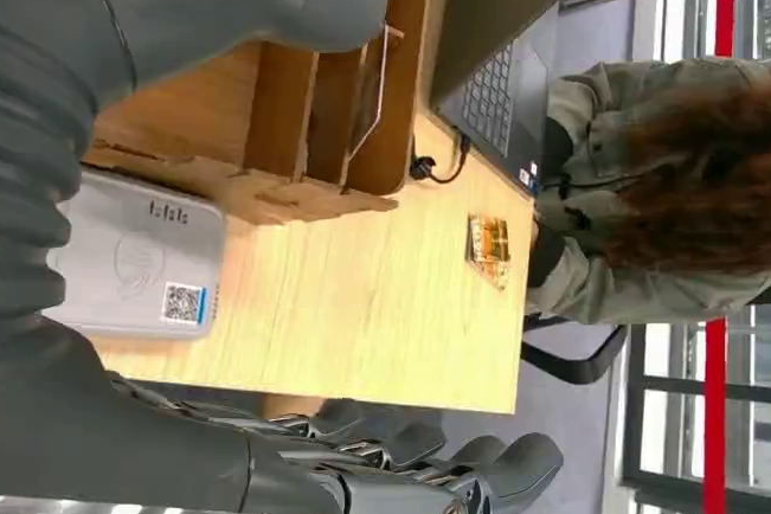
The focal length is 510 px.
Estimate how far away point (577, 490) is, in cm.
272.5
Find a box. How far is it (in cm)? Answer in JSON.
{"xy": [303, 114], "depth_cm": 26.8}
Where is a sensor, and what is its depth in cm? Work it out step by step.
Position in the image: (141, 272)
Endpoints: (120, 333), (155, 187)
Size in the image = √((155 − 120)² + (333 − 187)²) = 150 px
Real size ≈ 8.1 cm
Distance from the camera = focal length × real size ÷ size in the image = 510 × 8.1 ÷ 150 = 27.5 cm
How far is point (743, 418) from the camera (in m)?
2.897
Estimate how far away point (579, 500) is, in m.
2.742
